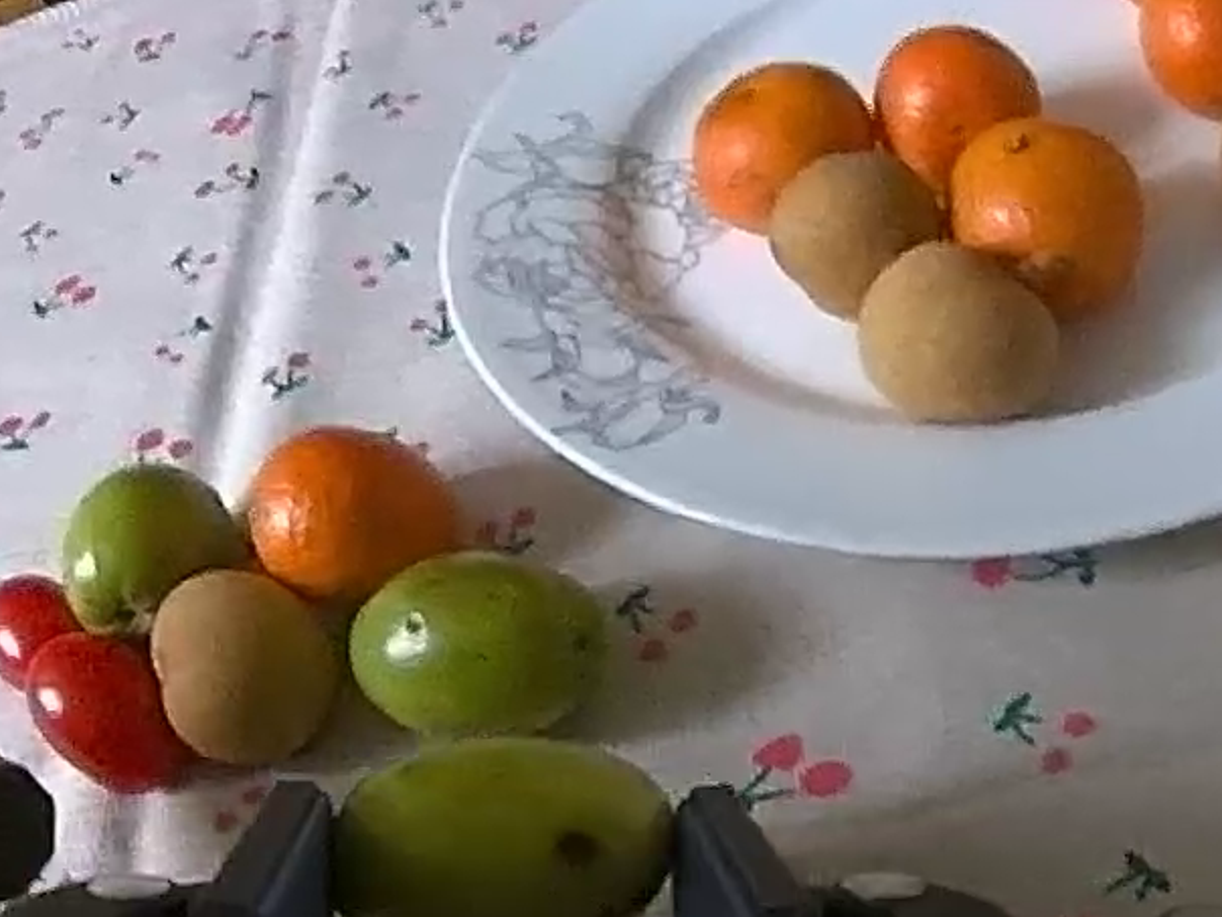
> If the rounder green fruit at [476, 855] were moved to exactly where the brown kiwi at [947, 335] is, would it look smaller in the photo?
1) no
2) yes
2)
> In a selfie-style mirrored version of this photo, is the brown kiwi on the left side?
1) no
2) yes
2)
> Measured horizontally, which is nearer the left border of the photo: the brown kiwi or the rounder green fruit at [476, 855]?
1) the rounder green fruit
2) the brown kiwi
1)
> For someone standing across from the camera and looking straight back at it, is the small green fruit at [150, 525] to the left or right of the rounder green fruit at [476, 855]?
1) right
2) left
1)
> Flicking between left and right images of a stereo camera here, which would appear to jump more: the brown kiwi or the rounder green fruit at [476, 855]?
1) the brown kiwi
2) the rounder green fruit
2)
